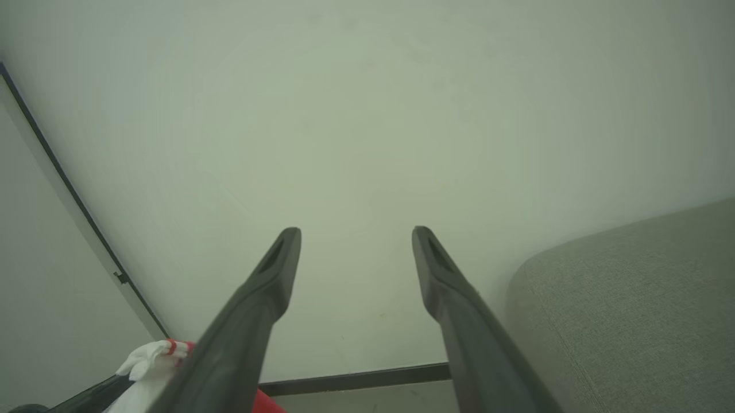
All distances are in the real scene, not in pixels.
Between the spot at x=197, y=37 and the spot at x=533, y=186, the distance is 64cm.
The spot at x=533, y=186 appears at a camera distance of 48cm.
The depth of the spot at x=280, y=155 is 55cm.
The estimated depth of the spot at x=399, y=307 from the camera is 64cm.
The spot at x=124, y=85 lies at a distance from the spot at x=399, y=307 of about 73cm.
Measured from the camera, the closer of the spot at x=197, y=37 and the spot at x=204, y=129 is the spot at x=197, y=37.
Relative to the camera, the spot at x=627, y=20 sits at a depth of 36cm.
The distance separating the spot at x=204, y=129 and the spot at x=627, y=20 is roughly 71cm.
